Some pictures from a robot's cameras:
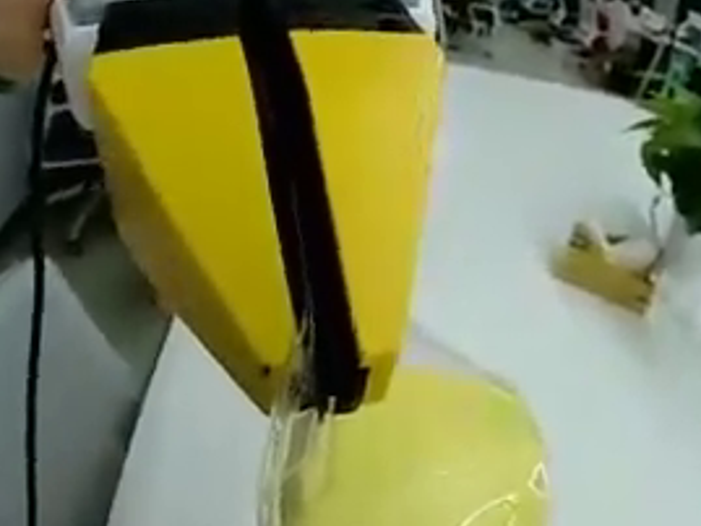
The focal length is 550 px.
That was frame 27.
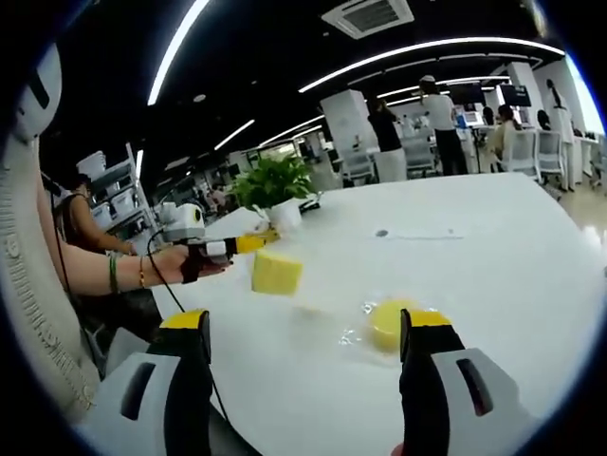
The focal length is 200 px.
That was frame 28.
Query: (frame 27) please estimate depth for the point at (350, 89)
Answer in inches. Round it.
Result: The z-distance from the camera to the point at (350, 89) is 3 in.
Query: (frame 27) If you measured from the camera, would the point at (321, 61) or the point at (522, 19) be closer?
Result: In the comparison between the point at (321, 61) and the point at (522, 19), the closer to the camera is the point at (321, 61).
